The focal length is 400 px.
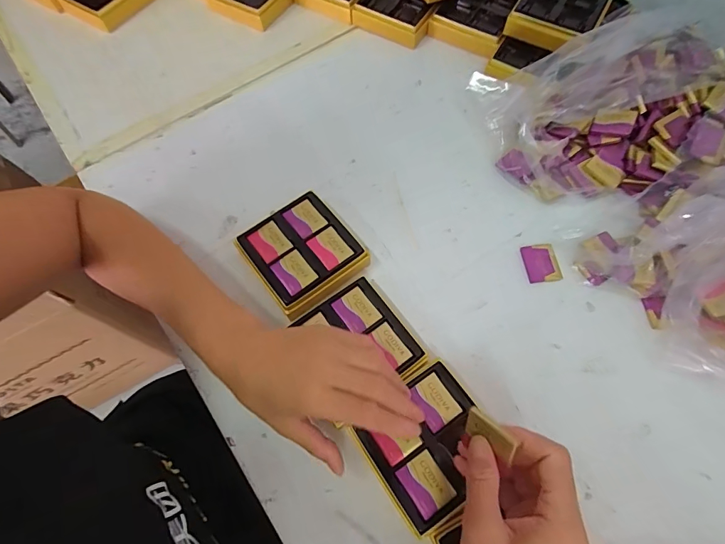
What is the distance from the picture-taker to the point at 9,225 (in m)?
0.288

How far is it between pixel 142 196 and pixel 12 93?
1926 millimetres

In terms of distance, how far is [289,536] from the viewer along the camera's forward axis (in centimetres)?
31.5

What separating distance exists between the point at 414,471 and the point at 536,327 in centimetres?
17.8

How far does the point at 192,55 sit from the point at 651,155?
0.577 metres

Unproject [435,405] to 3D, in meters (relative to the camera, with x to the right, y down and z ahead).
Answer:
(0.060, 0.109, 0.326)

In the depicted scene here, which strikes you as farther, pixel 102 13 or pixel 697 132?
pixel 102 13

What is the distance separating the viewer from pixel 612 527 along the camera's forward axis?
1.018 ft

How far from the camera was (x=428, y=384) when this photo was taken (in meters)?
0.334

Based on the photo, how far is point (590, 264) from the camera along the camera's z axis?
0.389m

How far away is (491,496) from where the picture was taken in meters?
0.239

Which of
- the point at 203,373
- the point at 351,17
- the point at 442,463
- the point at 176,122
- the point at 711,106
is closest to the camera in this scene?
the point at 442,463

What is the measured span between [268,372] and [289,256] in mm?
127

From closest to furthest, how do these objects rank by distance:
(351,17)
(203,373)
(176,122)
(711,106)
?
(203,373)
(711,106)
(176,122)
(351,17)

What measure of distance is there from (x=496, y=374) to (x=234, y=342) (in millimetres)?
232

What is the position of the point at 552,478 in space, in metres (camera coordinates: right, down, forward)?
(0.114, 0.123, 0.240)

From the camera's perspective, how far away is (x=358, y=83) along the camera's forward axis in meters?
0.519

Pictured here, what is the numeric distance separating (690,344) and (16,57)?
90.3 centimetres

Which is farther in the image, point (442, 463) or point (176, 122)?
point (176, 122)

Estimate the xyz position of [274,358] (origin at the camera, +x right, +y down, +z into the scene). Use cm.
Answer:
(-6.7, 6.5, 30.2)

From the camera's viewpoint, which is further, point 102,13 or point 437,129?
point 102,13

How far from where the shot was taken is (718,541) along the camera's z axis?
0.305 meters

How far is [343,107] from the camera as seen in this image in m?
0.499
